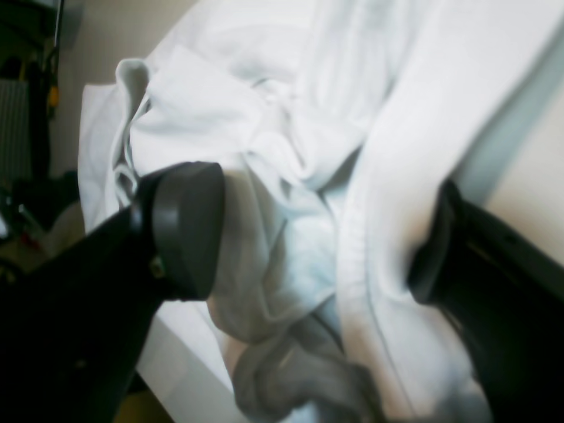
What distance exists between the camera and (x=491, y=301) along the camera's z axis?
2.45 inches

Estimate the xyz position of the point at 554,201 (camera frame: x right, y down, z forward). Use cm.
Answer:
(7.3, -0.3, 8.0)

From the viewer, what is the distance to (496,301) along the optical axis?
6.1 cm

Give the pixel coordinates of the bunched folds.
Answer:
(282,147)

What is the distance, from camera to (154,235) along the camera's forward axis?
7.7 cm

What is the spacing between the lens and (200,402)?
0.236 m

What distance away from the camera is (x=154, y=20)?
0.307 m

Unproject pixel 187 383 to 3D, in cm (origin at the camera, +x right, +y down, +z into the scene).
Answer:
(-7.1, 13.2, 25.2)

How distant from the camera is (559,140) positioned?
0.080m

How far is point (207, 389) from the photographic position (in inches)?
8.95

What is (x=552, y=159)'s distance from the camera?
81 millimetres
